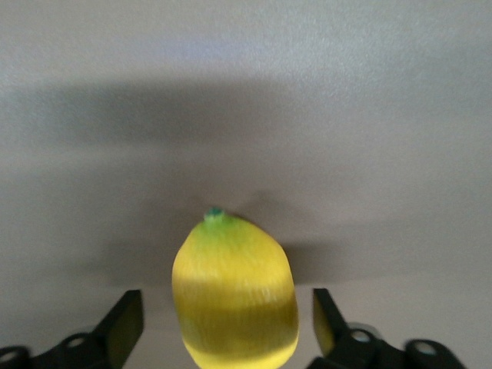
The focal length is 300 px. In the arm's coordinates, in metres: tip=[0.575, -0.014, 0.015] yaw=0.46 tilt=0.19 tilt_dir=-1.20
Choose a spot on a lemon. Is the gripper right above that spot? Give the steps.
Lemon: pixel (234, 294)
Where the gripper would land: (228, 293)
Offset right in the image: about 0.006 m
Offset up in the image: about 0.023 m
Image right, in the arm's axes = (cos(yaw), sin(yaw)) = (cos(0.46), sin(0.46)) = (0.896, 0.444)
Image up, in the arm's axes = (-sin(yaw), cos(yaw)) = (-0.444, 0.896)
Move = offset right * image right + offset up * image up = 0.006 * (0.896, 0.444) + 0.023 * (-0.444, 0.896) = (-0.005, 0.023) m
Goal = tip + move = (0.575, -0.014) + (-0.005, 0.023) = (0.570, 0.009) m
Distance to move = sqrt((-0.005)^2 + 0.023^2) = 0.024 m
Lined up (within 0.02 m)? 0.024 >= 0.02, so no
